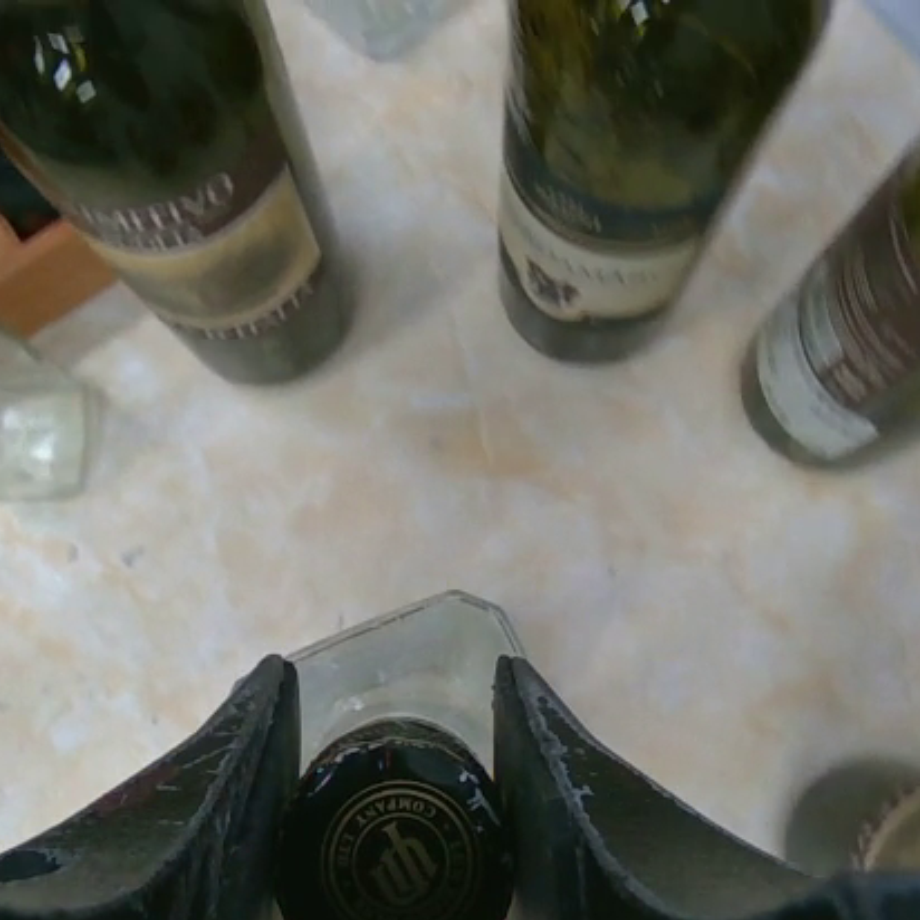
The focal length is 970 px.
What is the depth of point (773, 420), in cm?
36.3
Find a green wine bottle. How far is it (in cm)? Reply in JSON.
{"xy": [130, 88], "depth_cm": 21.1}
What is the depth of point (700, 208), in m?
0.264
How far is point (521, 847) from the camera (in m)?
0.116
